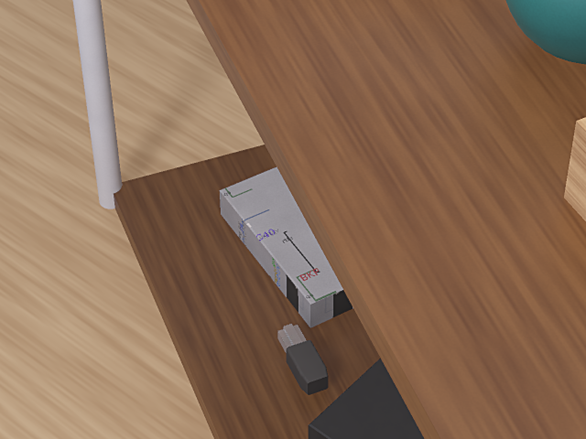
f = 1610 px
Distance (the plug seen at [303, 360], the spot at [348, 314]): 0.053 metres
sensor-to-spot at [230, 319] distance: 0.898 metres
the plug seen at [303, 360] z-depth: 0.859 metres
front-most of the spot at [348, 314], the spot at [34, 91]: the spot at [348, 314]
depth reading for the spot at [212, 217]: 0.954 metres
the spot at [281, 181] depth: 0.944 metres
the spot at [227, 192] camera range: 0.938 metres
